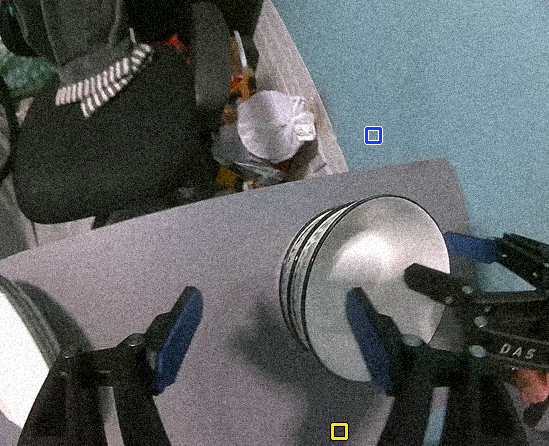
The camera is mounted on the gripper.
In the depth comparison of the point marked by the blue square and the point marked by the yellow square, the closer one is the point marked by the yellow square.
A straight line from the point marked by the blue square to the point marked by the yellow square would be 485 mm long.
